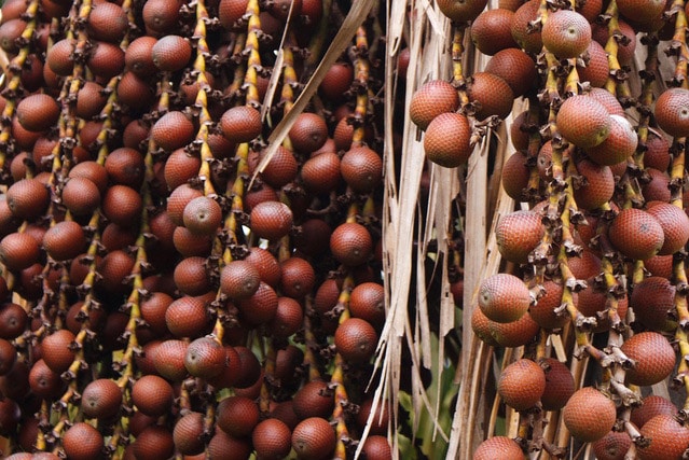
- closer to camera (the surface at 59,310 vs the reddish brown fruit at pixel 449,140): the reddish brown fruit at pixel 449,140
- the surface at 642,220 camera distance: 1.24 m
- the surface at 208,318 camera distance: 1.56 m
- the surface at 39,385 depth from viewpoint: 1.67 m
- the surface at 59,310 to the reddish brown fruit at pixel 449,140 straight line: 0.60 m
